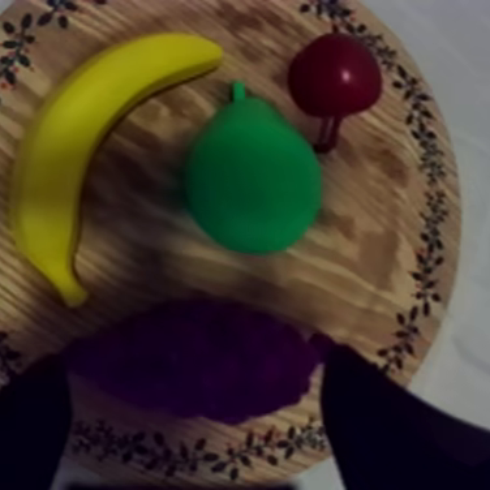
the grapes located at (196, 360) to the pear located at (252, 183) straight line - 3 in.
